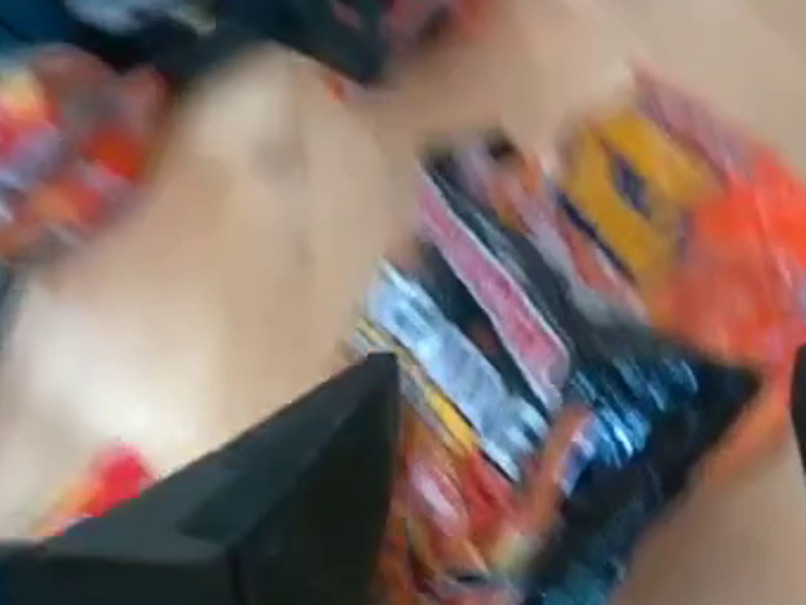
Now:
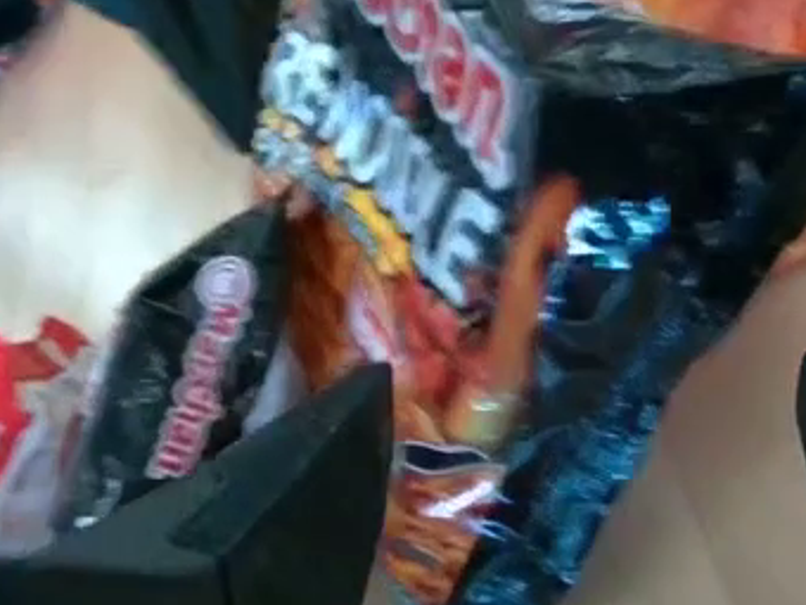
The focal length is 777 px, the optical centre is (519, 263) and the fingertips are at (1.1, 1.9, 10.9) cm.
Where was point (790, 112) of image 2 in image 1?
[718, 387]
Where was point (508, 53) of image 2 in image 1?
[555, 323]
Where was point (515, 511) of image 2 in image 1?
out of view
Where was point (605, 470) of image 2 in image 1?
[590, 600]
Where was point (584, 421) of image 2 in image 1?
[581, 561]
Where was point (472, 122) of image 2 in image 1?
[529, 360]
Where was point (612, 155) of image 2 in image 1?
[612, 393]
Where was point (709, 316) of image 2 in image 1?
[665, 499]
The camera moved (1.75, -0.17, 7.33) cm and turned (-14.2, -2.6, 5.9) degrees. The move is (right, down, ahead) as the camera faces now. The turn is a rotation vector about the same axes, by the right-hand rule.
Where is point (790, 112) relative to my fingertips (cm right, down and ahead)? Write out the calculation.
Match in image 1: (718, 387)
Lens distortion: small
With the camera's turn undone = (718, 387) rotated by (14.2, 2.6, -5.9) degrees = (757, 171)
Disparity in y = 171 - 112 = 59 px
Pixels from centre = 171 - 263 = -92 px
Depth = (focal length * move down - pixels from centre * move ahead) / disparity = (777 * (-0.17) - (-92) * 7.33) / 59 = (-132.09 - (-674.36)) / 59 = 542.27 / 59 = 9.2 cm
Right of the camera = (x - centre x) * depth / focal length = (790 - 519) * 9.2 / 777 = 3.2 cm
Down from the camera = (y - centre y) * depth / focal length = (112 - 263) * 9.2 / 777 = -1.8 cm
Offset = (right, down, depth) - fingertips = (3.2, -1.8, 9.2) - (1.1, 1.9, 10.9) = (2.1, -3.7, -1.7) cm
Would the fingertips close on that exact spot? no
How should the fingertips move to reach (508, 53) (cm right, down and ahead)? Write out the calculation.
Match in image 1: (555, 323)
Lens distortion: small
With the camera's turn undone = (555, 323) rotated by (14.2, 2.6, -5.9) degrees = (587, 123)
Disparity in x = 587 - 508 = 79 px
Pixels from centre = 587 - 519 = 68 px
Depth = (focal length * move right - pixels from centre * move ahead) / disparity = (777 * 1.75 - 68 * 7.33) / 79 = (1359.75 - 498.44) / 79 = 861.31 / 79 = 10.9 cm
Right of the camera = (x - centre x) * depth / focal length = (508 - 519) * 10.9 / 777 = -0.2 cm
Down from the camera = (y - centre y) * depth / focal length = (53 - 263) * 10.9 / 777 = -2.9 cm
Offset = (right, down, depth) - fingertips = (-0.2, -2.9, 10.9) - (1.1, 1.9, 10.9) = (-1.3, -4.8, 0.0) cm
Would the fingertips close on that exact spot? no
